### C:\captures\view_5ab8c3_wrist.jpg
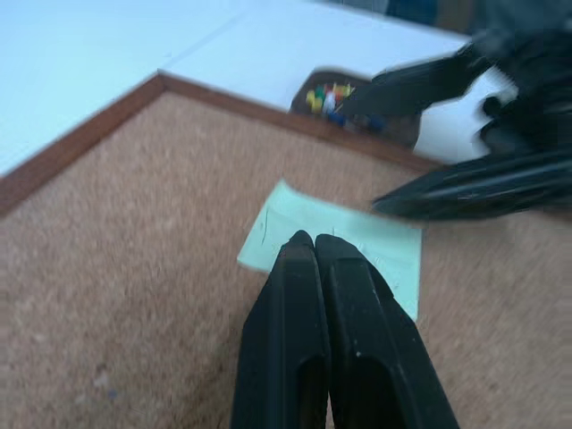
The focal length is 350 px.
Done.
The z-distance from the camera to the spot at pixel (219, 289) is 13.6 cm.
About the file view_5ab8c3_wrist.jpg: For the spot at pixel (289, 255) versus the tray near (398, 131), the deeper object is the tray near (398, 131).
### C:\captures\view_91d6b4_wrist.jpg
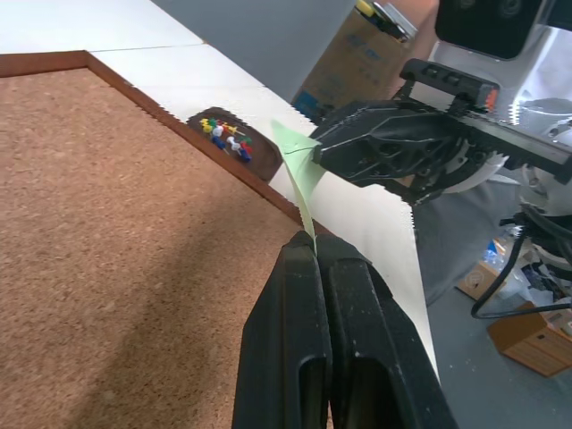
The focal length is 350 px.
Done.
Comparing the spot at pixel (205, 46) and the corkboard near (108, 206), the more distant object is the spot at pixel (205, 46).
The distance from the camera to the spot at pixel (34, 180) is 16.7 cm.
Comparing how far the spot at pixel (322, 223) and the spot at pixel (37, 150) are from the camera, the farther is the spot at pixel (322, 223).
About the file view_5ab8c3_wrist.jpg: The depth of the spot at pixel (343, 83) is 26.5 cm.
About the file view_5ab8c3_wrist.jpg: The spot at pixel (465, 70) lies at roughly 17.9 cm from the camera.
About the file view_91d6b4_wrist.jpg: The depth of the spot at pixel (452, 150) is 15.7 cm.
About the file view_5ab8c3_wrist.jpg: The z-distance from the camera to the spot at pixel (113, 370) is 11.1 cm.
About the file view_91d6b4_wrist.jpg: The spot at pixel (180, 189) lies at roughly 22.7 cm from the camera.
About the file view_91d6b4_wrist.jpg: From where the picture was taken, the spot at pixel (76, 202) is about 17.2 cm away.
